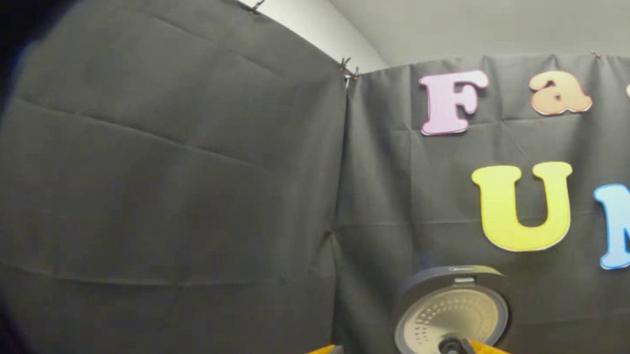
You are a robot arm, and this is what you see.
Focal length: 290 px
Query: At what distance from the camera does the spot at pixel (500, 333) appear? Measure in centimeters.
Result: 35.7
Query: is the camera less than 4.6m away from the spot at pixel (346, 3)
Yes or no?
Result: Yes
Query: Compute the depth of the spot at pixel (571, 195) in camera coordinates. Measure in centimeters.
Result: 59.5
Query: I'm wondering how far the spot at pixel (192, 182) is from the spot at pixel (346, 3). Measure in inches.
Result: 119.5
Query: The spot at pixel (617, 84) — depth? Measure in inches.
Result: 21.6
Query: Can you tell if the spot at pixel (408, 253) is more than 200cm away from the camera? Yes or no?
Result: No
